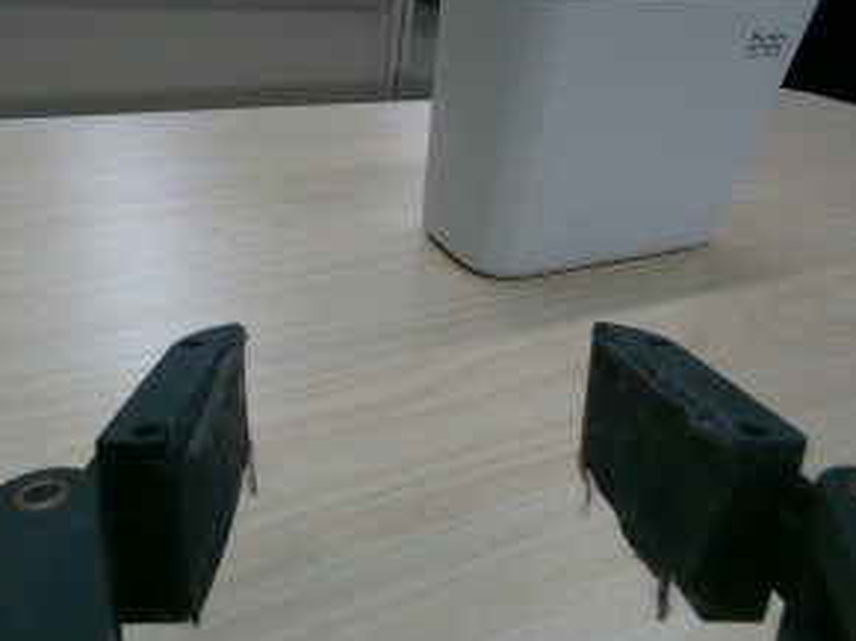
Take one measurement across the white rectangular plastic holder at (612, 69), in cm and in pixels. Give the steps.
Real size ≈ 14.6 cm
Edges: (431, 111), (757, 139)
Size in pixels = √((757 − 431)² + (139 − 111)²) = 327 px
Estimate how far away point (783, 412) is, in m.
0.210
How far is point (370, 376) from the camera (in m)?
0.211
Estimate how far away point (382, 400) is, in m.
0.201
